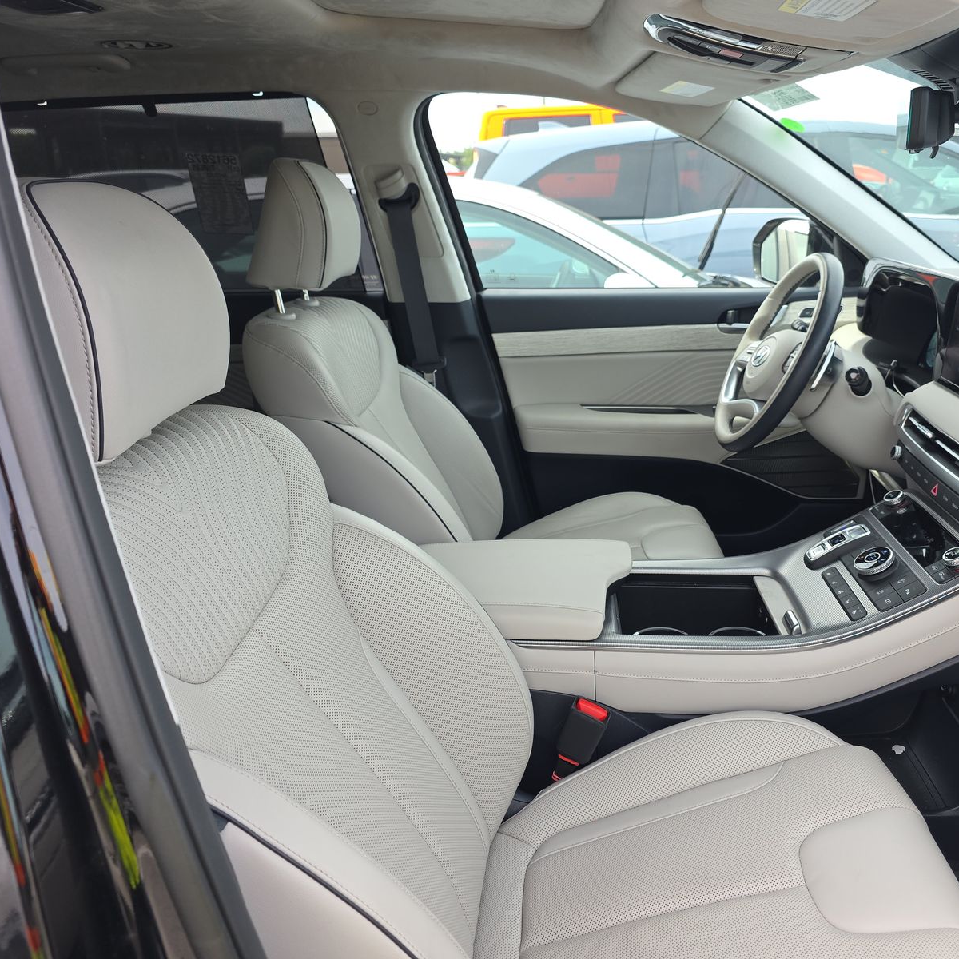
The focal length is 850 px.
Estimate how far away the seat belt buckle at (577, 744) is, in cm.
106.1
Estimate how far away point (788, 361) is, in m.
1.420
